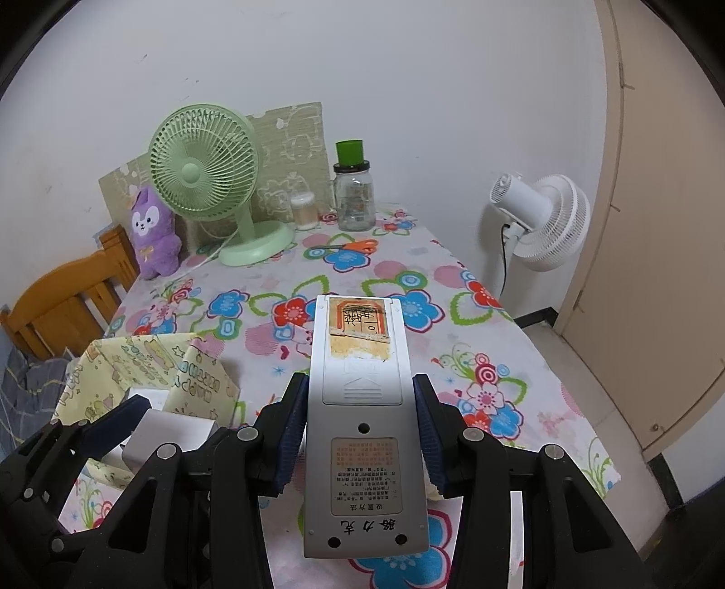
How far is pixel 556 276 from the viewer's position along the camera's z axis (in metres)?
1.05

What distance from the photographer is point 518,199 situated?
56.5 cm

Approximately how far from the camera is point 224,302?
42.4cm

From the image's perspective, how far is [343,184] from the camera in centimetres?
50.5

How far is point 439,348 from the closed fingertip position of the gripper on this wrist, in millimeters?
206

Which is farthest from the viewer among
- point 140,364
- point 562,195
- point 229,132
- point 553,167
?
point 553,167

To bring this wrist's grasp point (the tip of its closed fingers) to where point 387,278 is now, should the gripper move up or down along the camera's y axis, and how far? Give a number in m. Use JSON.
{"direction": "up", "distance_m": 0.085}

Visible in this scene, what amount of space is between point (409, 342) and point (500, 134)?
0.70 m

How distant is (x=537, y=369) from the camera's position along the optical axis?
0.893ft

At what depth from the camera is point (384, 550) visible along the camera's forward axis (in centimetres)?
6.6

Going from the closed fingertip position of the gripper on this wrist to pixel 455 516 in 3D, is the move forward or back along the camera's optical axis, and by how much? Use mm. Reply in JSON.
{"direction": "forward", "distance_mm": 44}

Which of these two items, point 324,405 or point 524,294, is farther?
point 524,294

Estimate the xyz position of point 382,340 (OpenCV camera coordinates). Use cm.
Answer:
(1.0, 1.4, 12.5)

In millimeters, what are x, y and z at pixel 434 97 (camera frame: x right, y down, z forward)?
(184, -524, 522)

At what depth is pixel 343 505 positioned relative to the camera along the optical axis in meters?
0.08

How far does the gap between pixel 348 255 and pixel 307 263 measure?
7.5 cm

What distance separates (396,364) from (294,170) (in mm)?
602

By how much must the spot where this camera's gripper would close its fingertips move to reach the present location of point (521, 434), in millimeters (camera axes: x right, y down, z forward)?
(156, 84, 90)

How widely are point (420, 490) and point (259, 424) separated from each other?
61 millimetres

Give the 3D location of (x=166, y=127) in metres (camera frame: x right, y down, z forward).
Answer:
(-0.309, -0.292, 0.291)

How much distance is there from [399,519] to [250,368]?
11.08 inches

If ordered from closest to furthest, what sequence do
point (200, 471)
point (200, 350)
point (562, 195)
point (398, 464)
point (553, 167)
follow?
point (200, 471) → point (398, 464) → point (200, 350) → point (562, 195) → point (553, 167)

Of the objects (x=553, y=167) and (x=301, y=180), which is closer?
(x=301, y=180)

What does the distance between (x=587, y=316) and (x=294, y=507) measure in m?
1.36

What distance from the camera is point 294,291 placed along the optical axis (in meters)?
0.43

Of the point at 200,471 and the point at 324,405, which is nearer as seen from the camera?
the point at 200,471

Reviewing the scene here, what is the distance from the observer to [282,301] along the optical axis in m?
0.41
